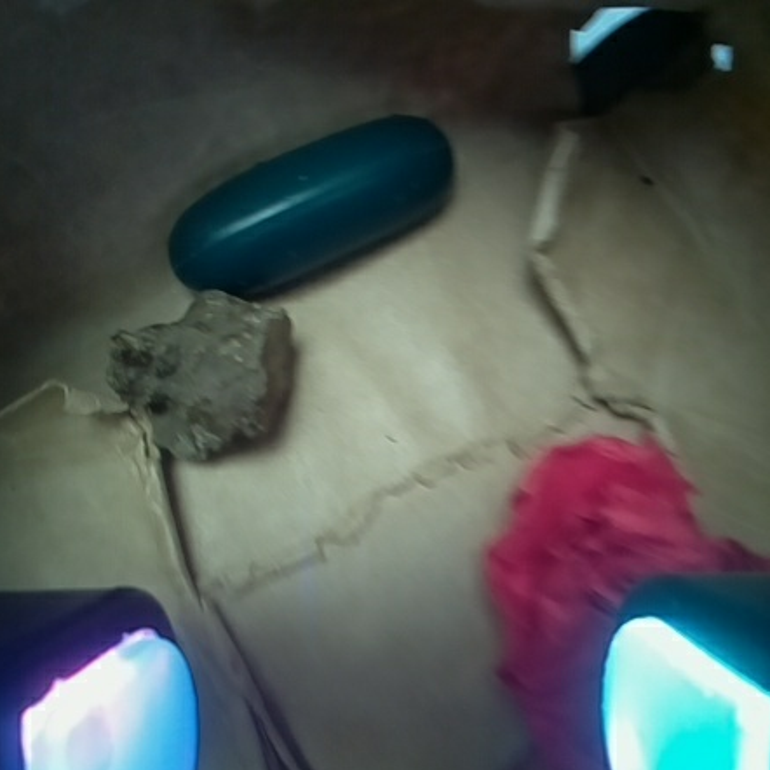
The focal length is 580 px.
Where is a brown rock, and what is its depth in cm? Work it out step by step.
Location: (202, 371)
Edges: (139, 410), (292, 337)
Apparent size = sqrt((292 - 139)**2 + (410 - 337)**2) = 170 px
True size ~ 3.5 cm
Distance from the camera = focal length * true size / apparent size = 580 * 3.5 / 170 = 11.9 cm
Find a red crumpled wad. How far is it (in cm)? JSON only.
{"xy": [598, 544], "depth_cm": 9.8}
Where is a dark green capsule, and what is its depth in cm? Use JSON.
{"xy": [314, 202], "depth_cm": 12.9}
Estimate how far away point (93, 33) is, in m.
0.10
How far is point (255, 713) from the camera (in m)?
0.12
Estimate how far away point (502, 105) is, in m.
0.15
